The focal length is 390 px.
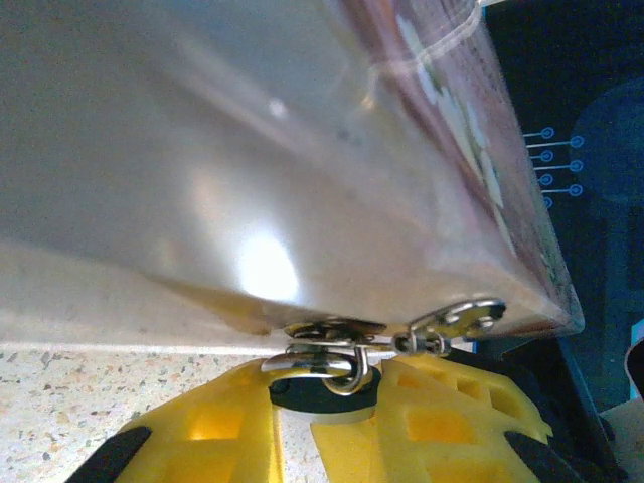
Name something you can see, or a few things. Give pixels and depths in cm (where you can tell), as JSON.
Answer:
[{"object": "tin", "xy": [252, 152]}, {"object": "padlock", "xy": [340, 369], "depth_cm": 7.6}, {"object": "hasp", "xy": [453, 319]}]

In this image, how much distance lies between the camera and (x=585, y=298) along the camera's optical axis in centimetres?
57.4

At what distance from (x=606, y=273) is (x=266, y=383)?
2.107 ft

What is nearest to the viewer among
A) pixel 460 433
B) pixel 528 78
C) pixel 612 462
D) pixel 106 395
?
pixel 460 433

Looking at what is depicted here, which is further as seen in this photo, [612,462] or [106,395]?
[106,395]

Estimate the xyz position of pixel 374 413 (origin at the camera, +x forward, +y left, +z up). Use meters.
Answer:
(0.070, -0.010, -0.031)

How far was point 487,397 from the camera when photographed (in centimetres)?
11.8

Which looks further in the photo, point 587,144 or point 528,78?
point 528,78

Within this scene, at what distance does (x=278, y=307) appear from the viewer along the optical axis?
0.063 metres

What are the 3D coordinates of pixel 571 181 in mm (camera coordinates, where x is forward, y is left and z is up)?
(590, -379, 90)

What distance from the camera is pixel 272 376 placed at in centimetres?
7.8

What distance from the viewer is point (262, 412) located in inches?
2.71

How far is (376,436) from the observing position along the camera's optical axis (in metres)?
0.062

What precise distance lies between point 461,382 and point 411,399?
0.185 ft

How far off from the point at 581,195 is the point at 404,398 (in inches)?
25.17

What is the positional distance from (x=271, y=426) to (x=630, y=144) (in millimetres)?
681

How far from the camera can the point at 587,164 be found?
0.579 meters

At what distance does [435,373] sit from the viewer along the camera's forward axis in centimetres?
11.8
